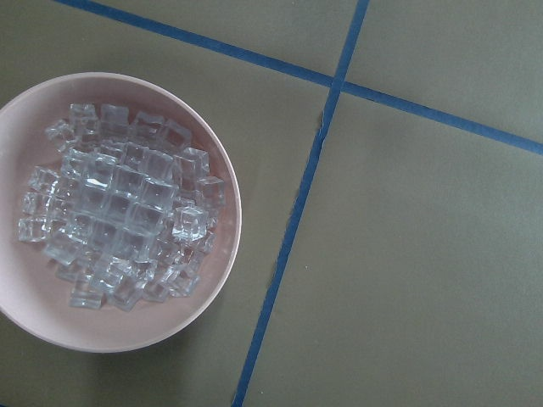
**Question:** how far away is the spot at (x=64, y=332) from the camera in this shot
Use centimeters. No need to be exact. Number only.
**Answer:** 30

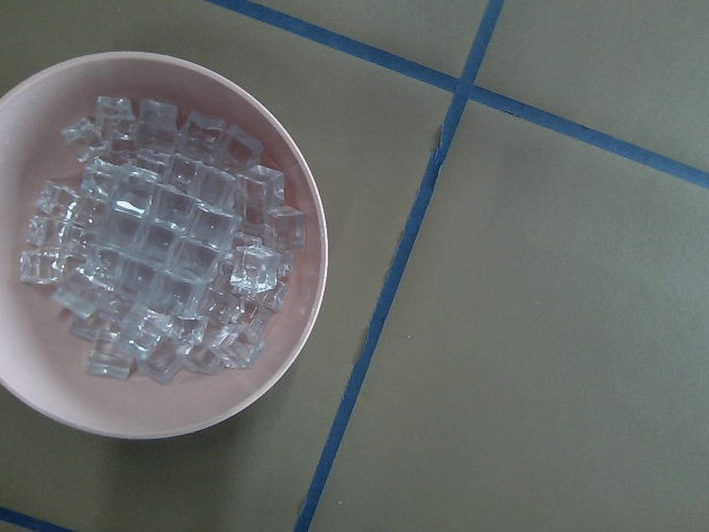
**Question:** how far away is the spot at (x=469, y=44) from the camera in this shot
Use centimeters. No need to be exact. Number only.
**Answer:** 36

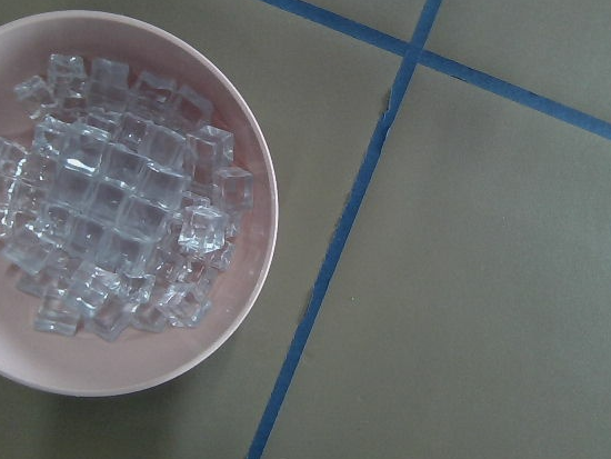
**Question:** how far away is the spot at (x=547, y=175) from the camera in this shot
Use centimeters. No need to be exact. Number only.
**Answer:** 37

